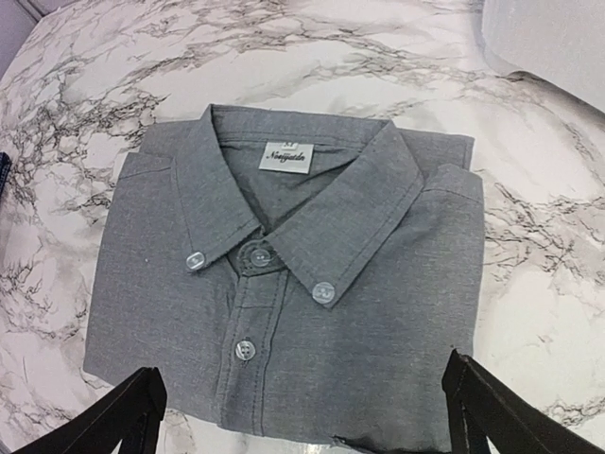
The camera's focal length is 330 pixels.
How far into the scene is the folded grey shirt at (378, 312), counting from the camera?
16.6 cm
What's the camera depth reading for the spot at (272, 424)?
15.7 cm
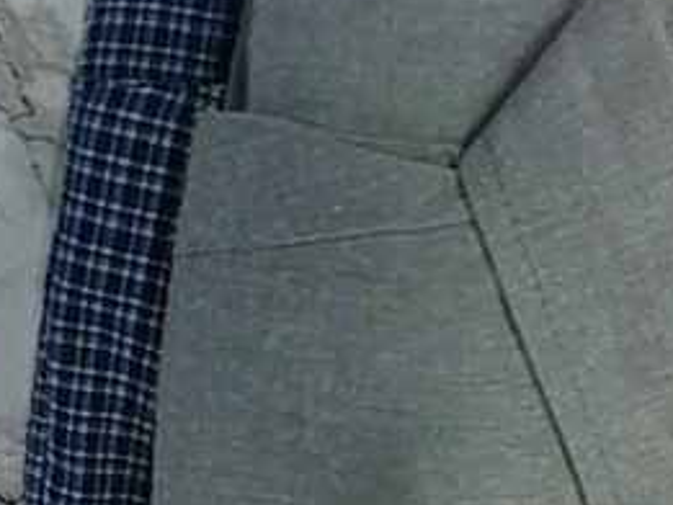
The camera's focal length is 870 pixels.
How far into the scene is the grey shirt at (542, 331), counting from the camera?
15.2 cm
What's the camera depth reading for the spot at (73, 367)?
17.0 cm
